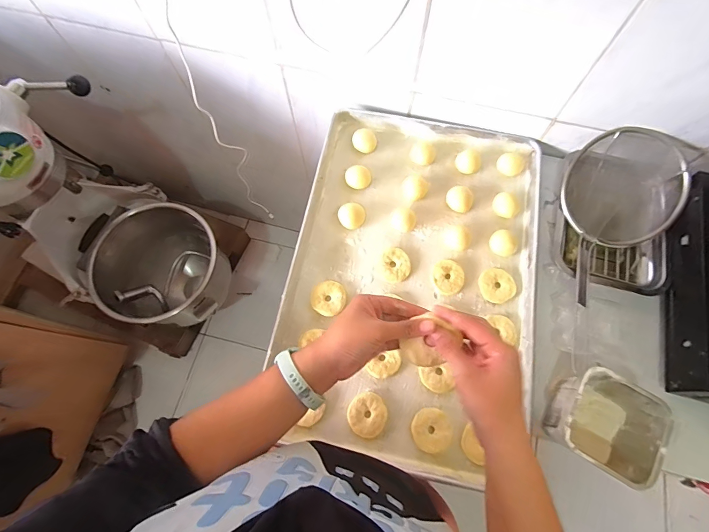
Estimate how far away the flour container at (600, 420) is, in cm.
51.0
